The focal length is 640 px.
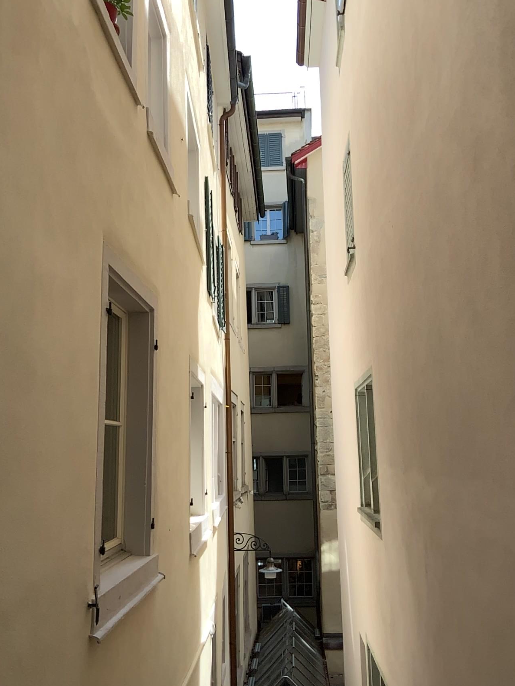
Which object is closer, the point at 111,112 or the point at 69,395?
the point at 69,395

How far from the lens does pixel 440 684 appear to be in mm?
3297

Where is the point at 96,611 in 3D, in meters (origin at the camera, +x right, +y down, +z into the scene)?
(-0.73, 1.23, 2.97)

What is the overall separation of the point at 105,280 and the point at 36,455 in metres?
1.31

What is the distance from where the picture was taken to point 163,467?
175 inches

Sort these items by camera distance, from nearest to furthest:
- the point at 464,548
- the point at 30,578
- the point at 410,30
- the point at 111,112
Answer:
1. the point at 30,578
2. the point at 464,548
3. the point at 111,112
4. the point at 410,30

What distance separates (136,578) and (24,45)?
2.61 metres

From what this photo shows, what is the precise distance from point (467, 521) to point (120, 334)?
2.32 metres

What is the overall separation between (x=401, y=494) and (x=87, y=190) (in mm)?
2833

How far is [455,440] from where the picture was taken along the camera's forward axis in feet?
9.57

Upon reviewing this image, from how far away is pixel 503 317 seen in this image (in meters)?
2.21

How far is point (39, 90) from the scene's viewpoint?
228 centimetres

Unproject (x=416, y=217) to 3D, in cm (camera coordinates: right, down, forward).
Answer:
(89, -70, 357)

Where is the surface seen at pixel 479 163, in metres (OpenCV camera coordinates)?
(0.84, -0.68, 2.41)

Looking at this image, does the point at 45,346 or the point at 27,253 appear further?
the point at 45,346

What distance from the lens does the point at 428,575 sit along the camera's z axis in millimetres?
3567

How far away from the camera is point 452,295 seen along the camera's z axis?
2.88 metres

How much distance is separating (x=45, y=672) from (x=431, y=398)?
2154mm

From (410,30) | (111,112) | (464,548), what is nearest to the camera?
(464,548)

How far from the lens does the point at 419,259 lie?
3.52 m

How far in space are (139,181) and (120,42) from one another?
0.77 meters

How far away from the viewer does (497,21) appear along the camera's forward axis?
2.17 m

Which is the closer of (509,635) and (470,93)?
(509,635)
